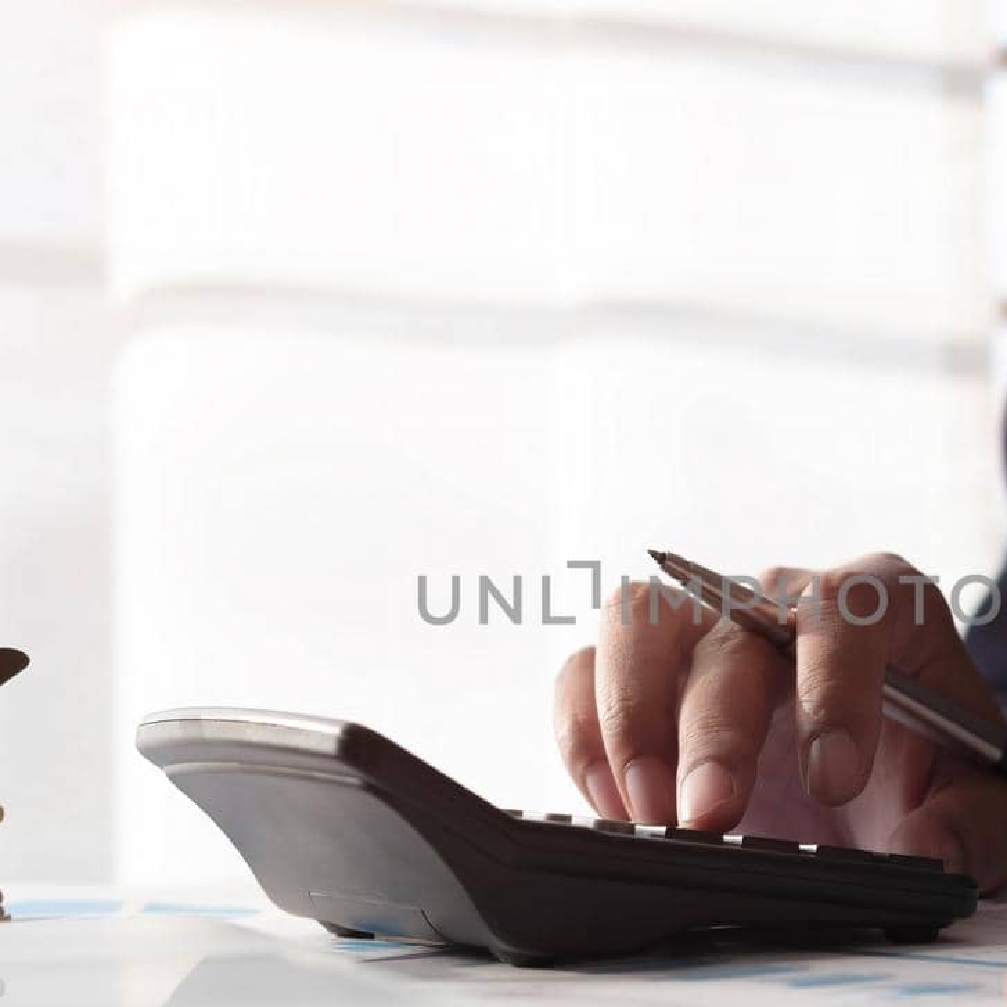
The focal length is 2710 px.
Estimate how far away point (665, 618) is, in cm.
70.2
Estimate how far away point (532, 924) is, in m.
0.546
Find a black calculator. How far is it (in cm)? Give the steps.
Location: (504, 862)
Opposite edges: (139, 743), (975, 909)
Size in the image = √((975 - 139)² + (909 - 743)²) = 852 px
Actual size ≈ 17.5 cm
Distance from the camera = focal length × actual size / size in the image = 2710 × 17.5 / 852 = 55.7 cm
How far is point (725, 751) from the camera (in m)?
0.644
